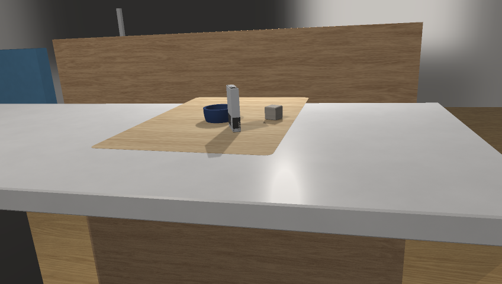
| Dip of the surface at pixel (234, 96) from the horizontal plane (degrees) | 90 degrees |
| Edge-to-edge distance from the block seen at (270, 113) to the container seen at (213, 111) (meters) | 0.057 m |
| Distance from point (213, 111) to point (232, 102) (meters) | 0.084 m |
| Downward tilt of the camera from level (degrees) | 17 degrees |
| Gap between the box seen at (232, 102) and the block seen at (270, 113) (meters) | 0.064 m |
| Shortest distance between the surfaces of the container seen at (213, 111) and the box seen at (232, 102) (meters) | 0.024 m |
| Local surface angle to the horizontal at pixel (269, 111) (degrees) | 90 degrees |
